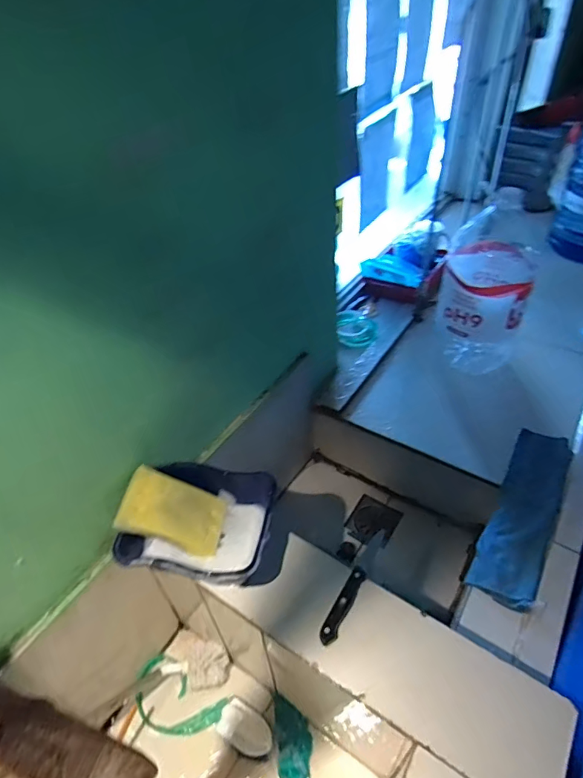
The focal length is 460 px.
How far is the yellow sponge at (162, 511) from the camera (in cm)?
66.9
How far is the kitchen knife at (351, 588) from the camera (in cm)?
63.7
